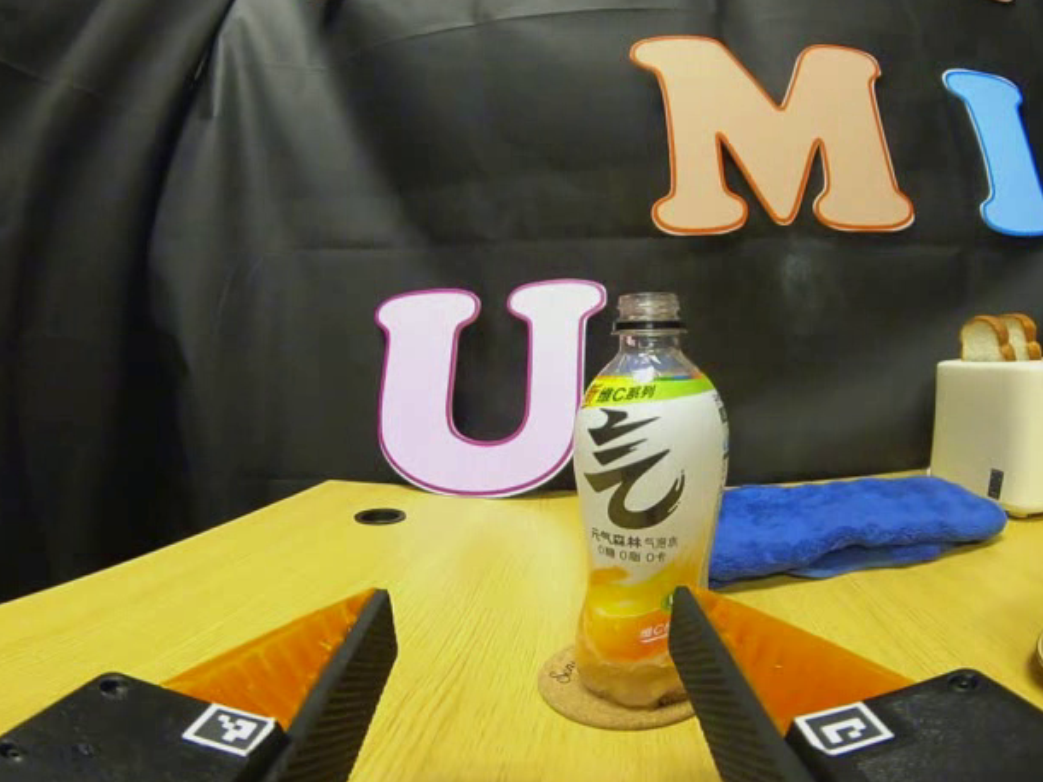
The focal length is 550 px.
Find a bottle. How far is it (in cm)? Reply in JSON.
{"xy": [647, 419], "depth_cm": 19.1}
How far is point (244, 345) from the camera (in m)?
0.69
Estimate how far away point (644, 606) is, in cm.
19.8
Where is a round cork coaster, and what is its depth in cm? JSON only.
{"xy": [564, 692], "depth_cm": 22.5}
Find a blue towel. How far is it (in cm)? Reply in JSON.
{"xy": [830, 530], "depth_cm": 35.2}
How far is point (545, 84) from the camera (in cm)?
65.9
